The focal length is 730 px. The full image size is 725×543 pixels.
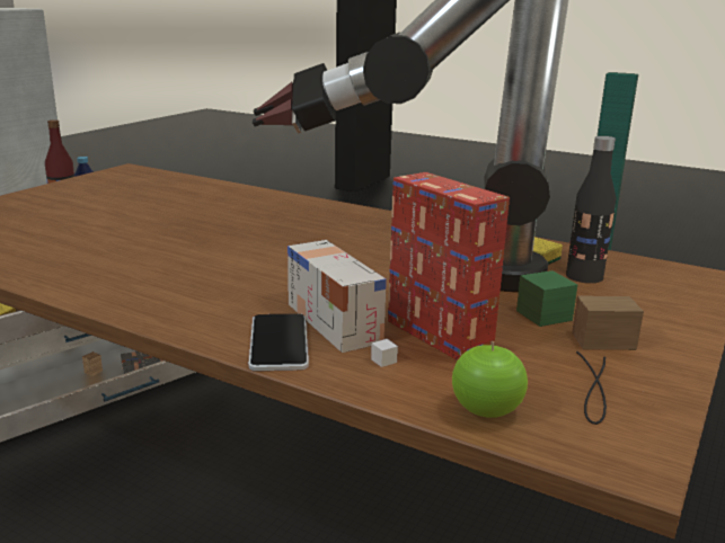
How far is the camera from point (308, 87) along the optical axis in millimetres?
1134

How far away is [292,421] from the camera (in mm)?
1975

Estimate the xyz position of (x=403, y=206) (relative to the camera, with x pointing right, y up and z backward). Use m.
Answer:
(0.053, 0.085, -0.960)

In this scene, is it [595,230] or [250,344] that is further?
[595,230]

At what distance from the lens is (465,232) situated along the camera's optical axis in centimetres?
87.7

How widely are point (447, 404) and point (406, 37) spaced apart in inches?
21.12

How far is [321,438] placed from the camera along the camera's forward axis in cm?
190.5

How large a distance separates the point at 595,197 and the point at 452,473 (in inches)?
35.19

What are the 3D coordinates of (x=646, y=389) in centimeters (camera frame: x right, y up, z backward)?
(34.0, -14.1, -88.4)

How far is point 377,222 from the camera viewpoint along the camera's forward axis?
58.10 inches

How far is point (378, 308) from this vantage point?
953 millimetres

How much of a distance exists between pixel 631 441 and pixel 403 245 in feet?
1.22

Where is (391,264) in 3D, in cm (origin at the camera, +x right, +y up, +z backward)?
(4.0, 1.0, -100.5)

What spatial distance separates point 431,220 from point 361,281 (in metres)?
0.12

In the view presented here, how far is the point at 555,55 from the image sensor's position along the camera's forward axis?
1.05m

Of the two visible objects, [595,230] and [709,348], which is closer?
[709,348]

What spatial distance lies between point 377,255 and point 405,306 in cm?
30.8

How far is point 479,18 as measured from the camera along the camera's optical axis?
1.05 metres

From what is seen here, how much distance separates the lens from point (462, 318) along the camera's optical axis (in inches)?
35.88

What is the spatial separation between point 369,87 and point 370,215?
18.06 inches
